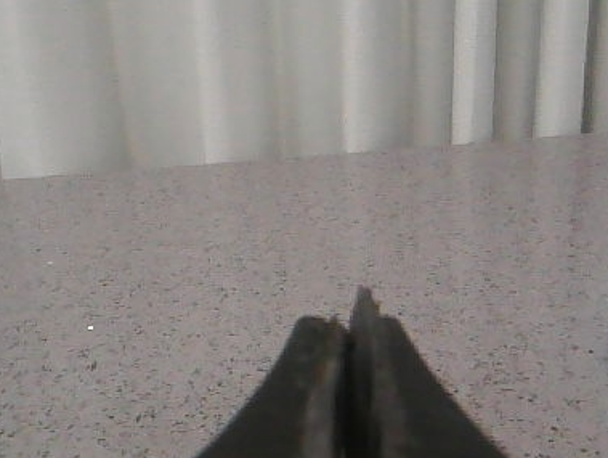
what is distance of the spot at pixel (265, 74) to the camera
No need to be exact. Answer: 73 centimeters
Let me check the distance from the spot at pixel (226, 315) to the spot at pixel (206, 220). No need to be exact. Answer: 15 centimeters
Give the depth of the spot at pixel (226, 315) relative to the camera. No need to be exact. Answer: 48 centimeters
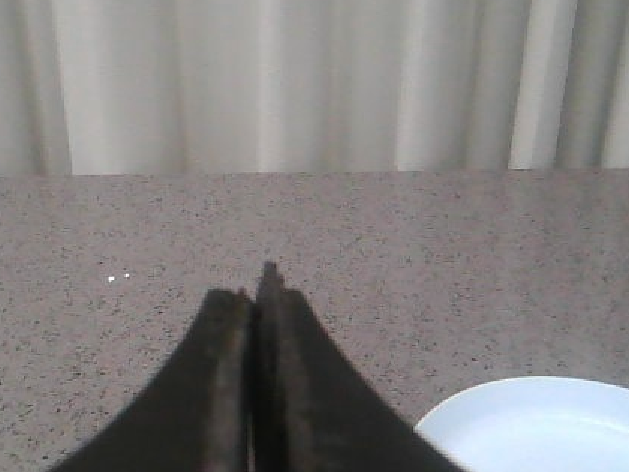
what is distance of the spot at pixel (78, 415) to the camera
No need to be exact. Answer: 41 centimeters
Let me check the distance from the spot at pixel (367, 246) to the spot at pixel (78, 415). No need to be exact. Answer: 26 centimeters
Give the depth of the spot at pixel (244, 313) relative to the camera. No need to be exact. Answer: 11 centimeters
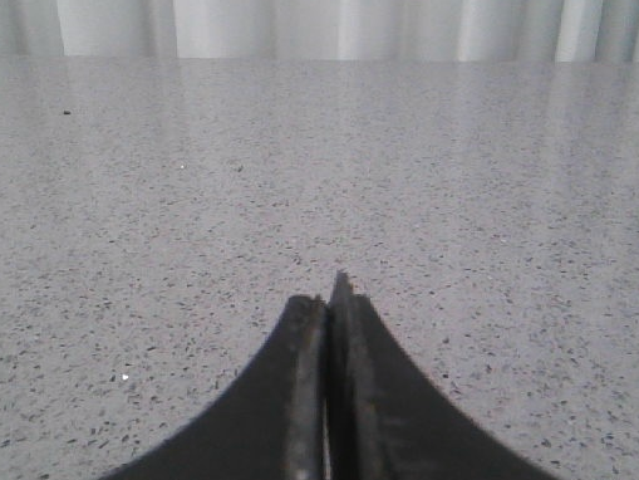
what is distance of the spot at pixel (494, 280) to the camera
No need to be exact. Answer: 28 centimeters
Let me check the distance from the spot at pixel (280, 39) to the spot at pixel (316, 442). No need to be exact. Answer: 67 centimeters
Give the depth of the spot at pixel (314, 387) relative to the camera. No need to be exact. Answer: 9 centimeters
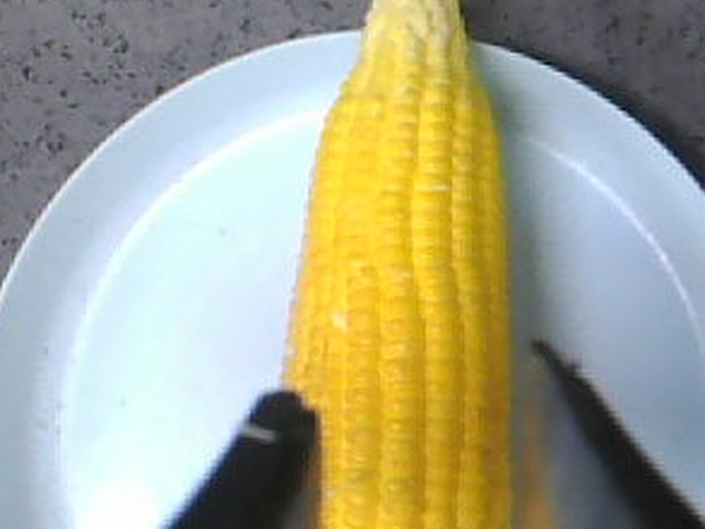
what is distance of the spot at pixel (256, 68) to the camera
No need to be exact. Answer: 27 centimeters
Let me check the distance from the spot at pixel (87, 186) to the spot at pixel (571, 193). No need to be exact. Answer: 11 centimeters
Give the depth of the spot at pixel (477, 462) relative to the camera. No need to be exact. Answer: 23 centimeters
